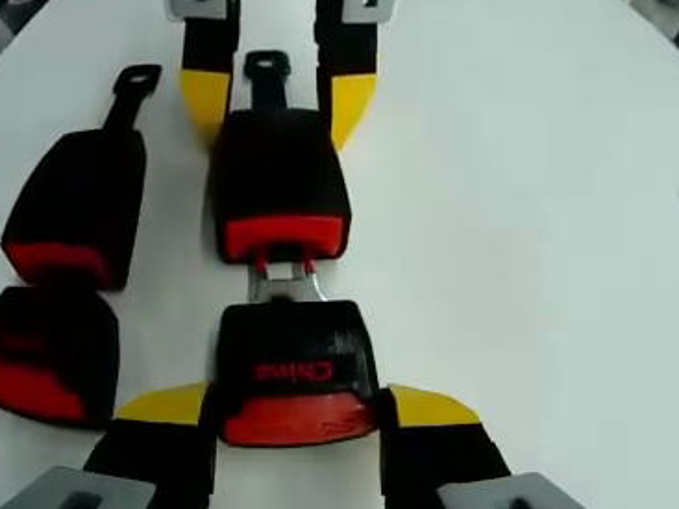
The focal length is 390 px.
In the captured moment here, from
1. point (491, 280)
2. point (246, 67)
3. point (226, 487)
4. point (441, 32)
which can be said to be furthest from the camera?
point (441, 32)

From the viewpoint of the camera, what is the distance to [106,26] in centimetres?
23.8

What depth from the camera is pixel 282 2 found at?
0.939 ft

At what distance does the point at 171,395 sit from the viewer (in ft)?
0.303

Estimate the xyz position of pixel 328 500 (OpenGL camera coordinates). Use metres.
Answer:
(-0.001, -0.087, -0.119)

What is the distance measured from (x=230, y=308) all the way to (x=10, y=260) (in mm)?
90

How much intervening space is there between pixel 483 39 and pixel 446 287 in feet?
0.869

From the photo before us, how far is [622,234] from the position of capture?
0.688 ft

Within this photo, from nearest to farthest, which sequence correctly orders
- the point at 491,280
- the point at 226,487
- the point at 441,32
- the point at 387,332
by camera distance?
1. the point at 226,487
2. the point at 387,332
3. the point at 491,280
4. the point at 441,32

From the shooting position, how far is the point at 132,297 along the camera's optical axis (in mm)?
142

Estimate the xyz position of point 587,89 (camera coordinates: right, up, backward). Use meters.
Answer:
(0.249, 0.146, -0.304)

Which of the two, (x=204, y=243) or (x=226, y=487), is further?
(x=204, y=243)

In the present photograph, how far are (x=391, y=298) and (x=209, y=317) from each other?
0.241ft

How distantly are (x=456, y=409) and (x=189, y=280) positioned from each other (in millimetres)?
111

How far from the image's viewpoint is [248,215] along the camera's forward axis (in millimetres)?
139

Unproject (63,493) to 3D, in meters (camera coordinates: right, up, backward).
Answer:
(-0.045, -0.045, -0.047)

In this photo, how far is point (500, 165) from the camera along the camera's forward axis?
0.715ft

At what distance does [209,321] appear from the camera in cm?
14.5

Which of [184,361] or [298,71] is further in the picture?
[298,71]

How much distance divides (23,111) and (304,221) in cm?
20.7

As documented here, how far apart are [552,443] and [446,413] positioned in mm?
92

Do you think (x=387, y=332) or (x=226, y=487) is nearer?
(x=226, y=487)

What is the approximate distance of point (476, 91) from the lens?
0.256m
